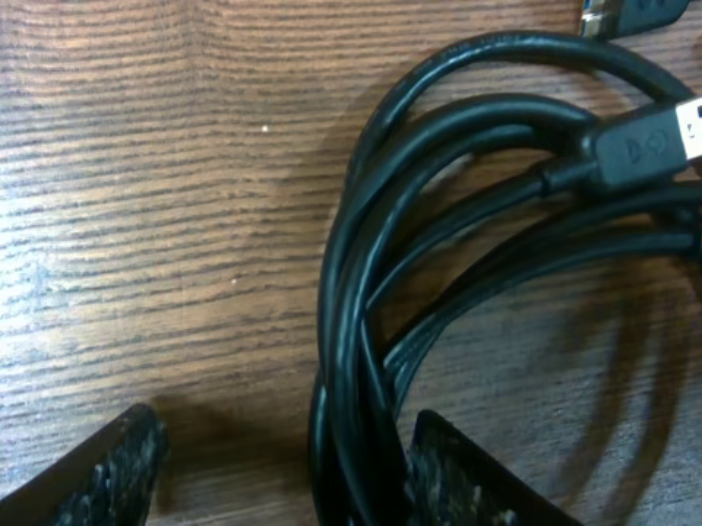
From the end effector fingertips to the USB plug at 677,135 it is 100 mm.
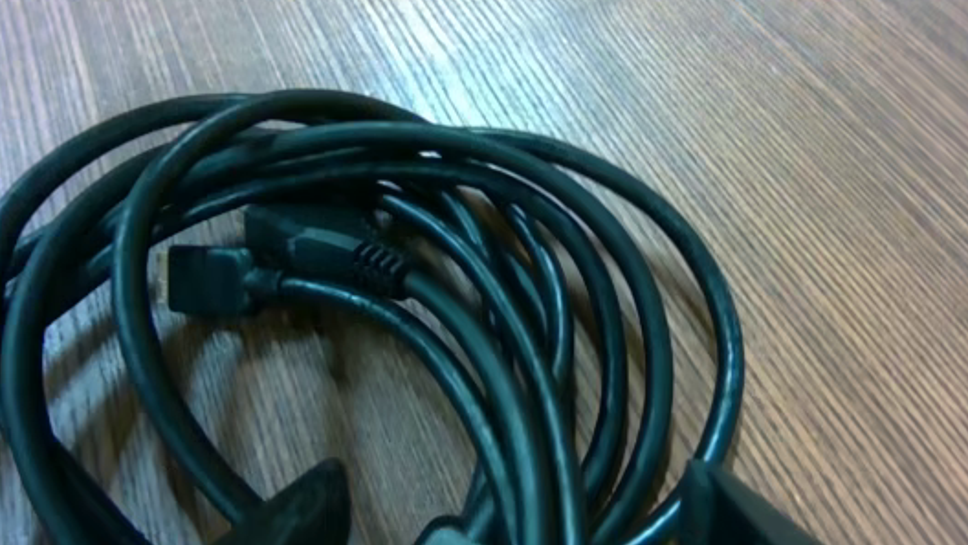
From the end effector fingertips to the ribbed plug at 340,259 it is 58 mm.
